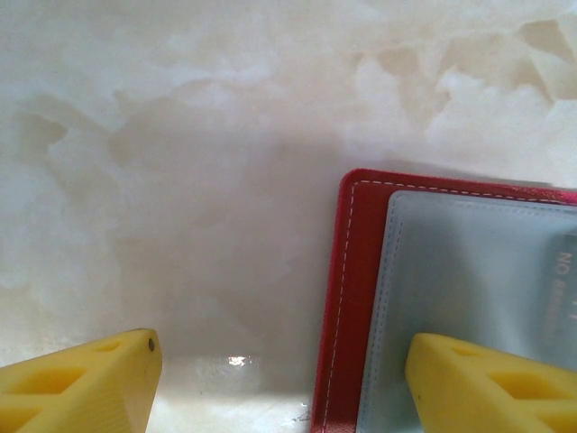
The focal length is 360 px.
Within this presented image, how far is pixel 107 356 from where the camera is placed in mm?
74

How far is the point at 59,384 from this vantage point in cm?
7.2

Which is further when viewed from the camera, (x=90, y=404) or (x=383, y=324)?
(x=383, y=324)

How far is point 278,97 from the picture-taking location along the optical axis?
93 mm

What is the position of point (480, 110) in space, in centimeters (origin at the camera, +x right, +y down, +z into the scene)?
(5.2, -2.9, 9.2)

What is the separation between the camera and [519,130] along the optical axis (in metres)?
0.093

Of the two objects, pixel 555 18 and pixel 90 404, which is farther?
pixel 555 18

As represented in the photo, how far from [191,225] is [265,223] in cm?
2.0

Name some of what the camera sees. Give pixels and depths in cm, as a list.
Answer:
- marbled worktop (180, 180): 9.6 cm
- grey pocket (469, 271): 9.2 cm

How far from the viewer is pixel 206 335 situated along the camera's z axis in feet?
0.335

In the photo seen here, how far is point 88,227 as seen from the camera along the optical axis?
99 mm

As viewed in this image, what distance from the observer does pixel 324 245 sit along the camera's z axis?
9.8 cm

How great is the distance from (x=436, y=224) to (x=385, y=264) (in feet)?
0.055

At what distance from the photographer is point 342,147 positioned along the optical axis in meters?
0.094

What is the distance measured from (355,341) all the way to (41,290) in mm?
91

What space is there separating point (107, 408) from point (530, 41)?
12.9cm

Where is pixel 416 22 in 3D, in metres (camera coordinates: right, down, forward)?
(0.034, -0.050, 0.090)
